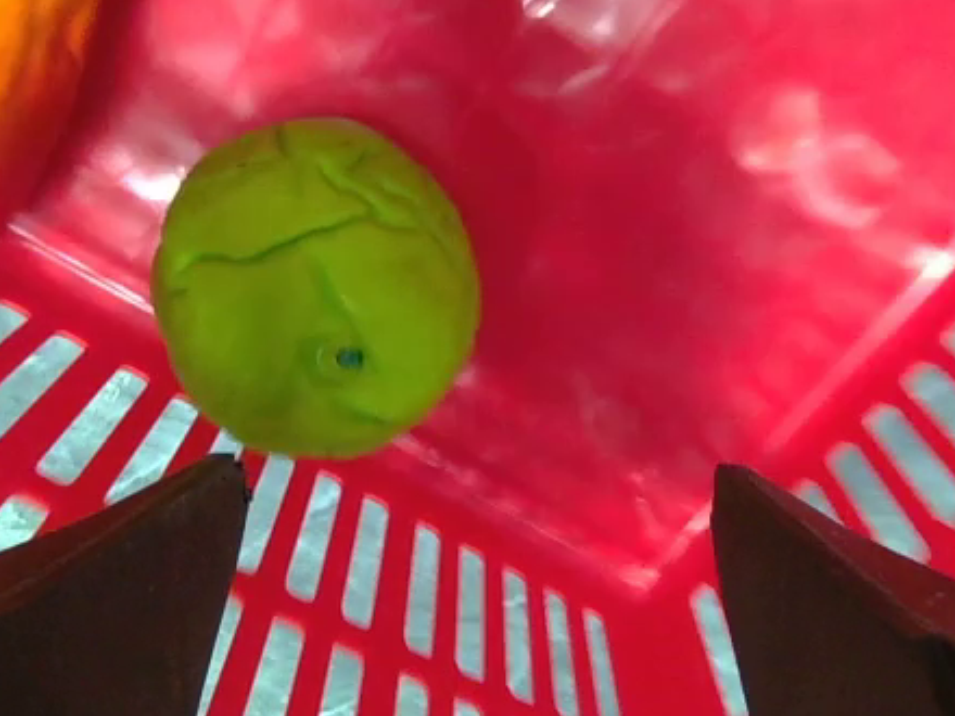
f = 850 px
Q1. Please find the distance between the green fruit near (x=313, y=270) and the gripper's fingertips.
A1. 48 millimetres.

